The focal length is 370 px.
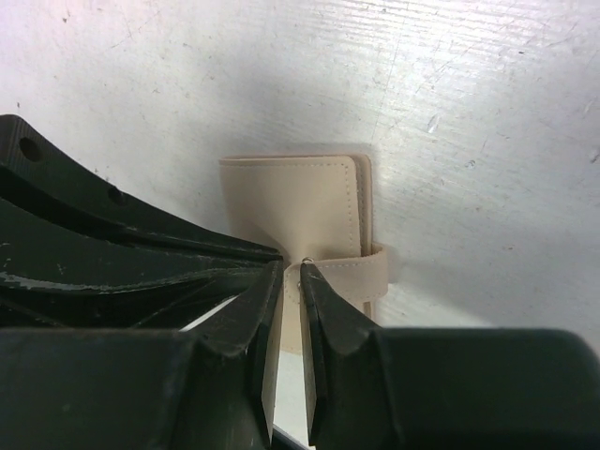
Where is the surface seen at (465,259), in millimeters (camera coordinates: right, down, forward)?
(70, 15, 153)

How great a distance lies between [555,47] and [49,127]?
0.312 metres

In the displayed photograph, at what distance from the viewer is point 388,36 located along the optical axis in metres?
0.142

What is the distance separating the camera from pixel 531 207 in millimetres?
136

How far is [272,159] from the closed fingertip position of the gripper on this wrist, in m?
0.052

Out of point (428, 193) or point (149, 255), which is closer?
point (149, 255)

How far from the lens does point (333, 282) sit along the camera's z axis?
0.544 feet

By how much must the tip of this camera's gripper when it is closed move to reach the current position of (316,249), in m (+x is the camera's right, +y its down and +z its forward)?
(0.011, -0.007, 0.023)

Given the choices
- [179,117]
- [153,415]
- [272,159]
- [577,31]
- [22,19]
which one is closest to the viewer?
[153,415]

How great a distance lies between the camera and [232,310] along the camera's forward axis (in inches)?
3.65

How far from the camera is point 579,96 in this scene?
0.391 feet

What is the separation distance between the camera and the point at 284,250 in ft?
0.593

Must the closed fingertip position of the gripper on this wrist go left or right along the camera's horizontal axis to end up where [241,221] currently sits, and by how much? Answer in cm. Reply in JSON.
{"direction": "left", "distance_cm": 2.6}

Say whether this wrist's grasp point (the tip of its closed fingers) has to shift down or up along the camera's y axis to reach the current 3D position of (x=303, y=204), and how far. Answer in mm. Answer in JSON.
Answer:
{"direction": "up", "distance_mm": 27}

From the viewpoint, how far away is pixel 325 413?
2.52 inches

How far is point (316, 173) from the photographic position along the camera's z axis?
0.523 ft

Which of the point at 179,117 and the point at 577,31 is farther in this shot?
the point at 179,117

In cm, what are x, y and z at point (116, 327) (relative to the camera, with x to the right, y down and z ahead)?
(-7.2, 4.1, 14.6)

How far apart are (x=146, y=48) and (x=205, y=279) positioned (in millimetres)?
139

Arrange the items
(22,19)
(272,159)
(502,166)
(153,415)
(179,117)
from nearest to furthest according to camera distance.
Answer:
(153,415) → (502,166) → (272,159) → (179,117) → (22,19)

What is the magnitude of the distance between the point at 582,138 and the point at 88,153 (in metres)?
0.280

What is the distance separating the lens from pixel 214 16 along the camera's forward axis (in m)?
0.177

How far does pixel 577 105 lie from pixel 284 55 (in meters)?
0.114

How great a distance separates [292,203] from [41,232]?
0.097 meters

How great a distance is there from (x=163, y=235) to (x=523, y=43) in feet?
0.471

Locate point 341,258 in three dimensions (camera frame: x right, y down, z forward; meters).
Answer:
(0.020, 0.016, 0.167)
